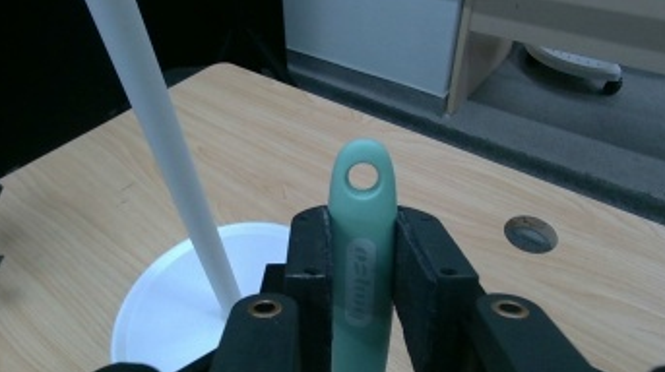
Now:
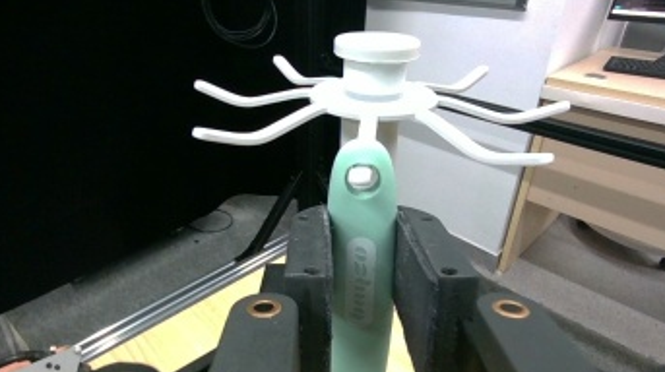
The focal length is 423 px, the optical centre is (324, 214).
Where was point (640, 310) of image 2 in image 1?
[582, 134]
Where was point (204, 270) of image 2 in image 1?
hidden
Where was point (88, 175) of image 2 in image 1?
out of view
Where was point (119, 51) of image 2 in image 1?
out of view
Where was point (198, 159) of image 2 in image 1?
hidden
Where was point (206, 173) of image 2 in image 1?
hidden
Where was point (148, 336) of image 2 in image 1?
[41, 164]
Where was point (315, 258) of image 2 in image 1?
on the gripper
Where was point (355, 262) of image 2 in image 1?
moved
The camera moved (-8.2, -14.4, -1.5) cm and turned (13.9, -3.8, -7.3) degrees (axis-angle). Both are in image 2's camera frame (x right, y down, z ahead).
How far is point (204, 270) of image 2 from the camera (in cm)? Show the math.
In image 1: hidden, so can't triangulate
Estimated depth ~ 158.3 cm
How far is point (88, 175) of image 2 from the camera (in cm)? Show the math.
In image 1: out of view, so can't triangulate
Estimated depth ~ 127.8 cm
